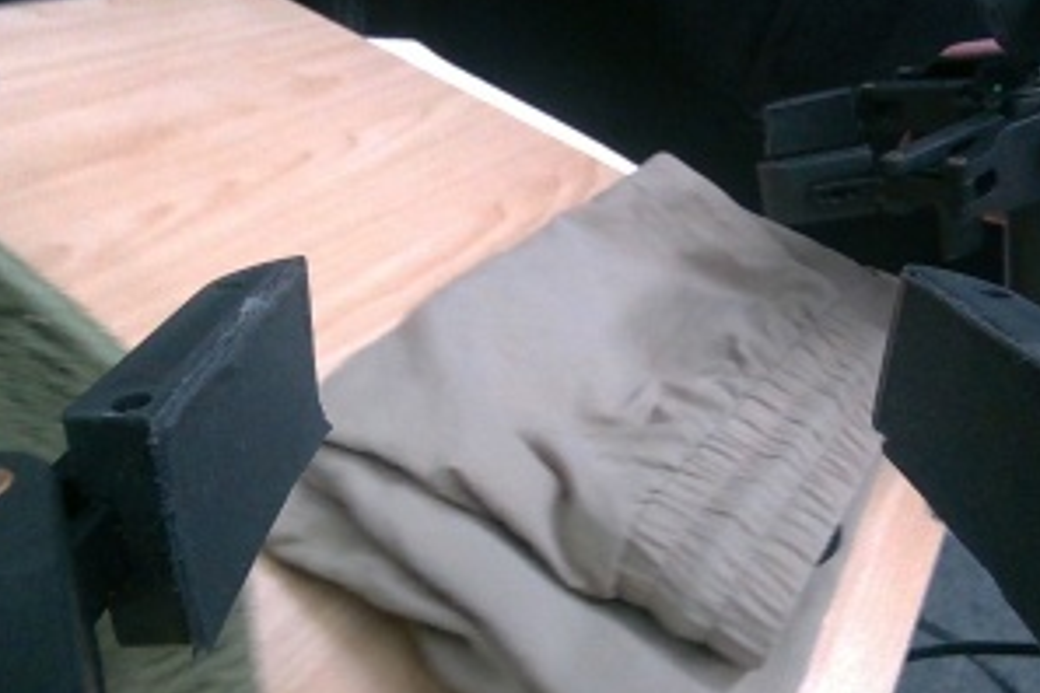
The breadth of the gathered waistband near (740, 470) is about 48 mm.
